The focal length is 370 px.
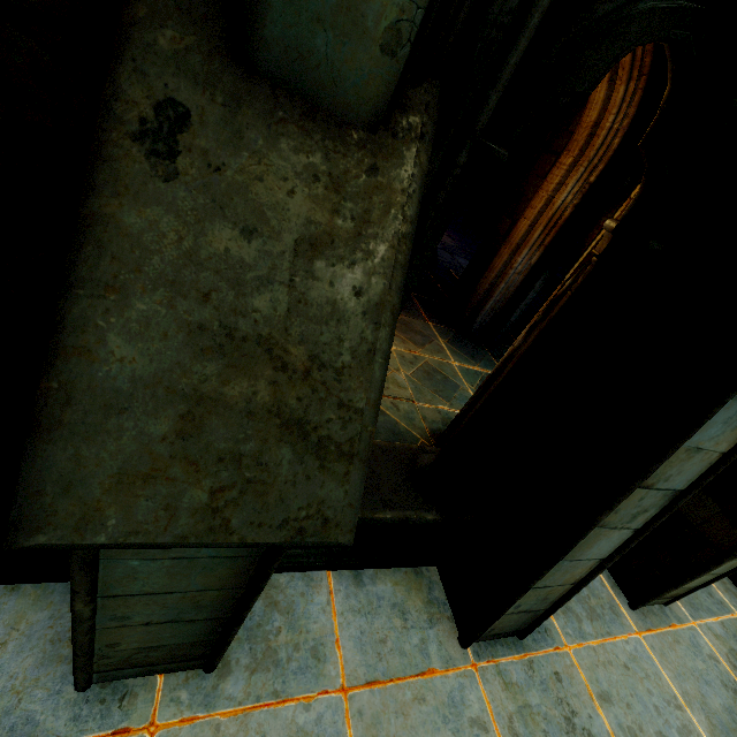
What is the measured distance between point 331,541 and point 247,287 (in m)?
0.70

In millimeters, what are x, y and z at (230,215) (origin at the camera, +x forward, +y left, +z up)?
(856, 320, 354)

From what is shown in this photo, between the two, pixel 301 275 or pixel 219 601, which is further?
pixel 219 601

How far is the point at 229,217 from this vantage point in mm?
855

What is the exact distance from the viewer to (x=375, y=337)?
3.38 feet

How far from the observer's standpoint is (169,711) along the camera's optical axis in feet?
6.69

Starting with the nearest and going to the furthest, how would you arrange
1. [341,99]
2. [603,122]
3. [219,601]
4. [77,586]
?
[341,99] < [77,586] < [219,601] < [603,122]

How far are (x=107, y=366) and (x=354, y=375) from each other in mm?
560

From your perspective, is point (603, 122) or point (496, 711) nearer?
point (496, 711)

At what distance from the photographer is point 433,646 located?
2.89 meters

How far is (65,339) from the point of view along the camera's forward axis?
29.2 inches

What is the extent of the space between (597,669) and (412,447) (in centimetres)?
264

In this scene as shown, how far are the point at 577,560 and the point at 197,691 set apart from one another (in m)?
2.57

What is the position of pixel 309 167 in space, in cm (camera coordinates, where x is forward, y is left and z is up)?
(93, 15, 50)

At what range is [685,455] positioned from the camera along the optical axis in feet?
6.97

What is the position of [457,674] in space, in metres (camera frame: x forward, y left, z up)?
(2.81, -0.68, -2.33)

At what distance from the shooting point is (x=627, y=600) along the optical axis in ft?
13.6

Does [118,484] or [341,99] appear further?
[341,99]

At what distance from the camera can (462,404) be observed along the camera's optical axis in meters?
4.76

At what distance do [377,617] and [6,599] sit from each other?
2.36 m

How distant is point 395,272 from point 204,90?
604 millimetres

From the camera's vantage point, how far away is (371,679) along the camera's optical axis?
255 cm

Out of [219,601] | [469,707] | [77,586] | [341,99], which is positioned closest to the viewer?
[341,99]
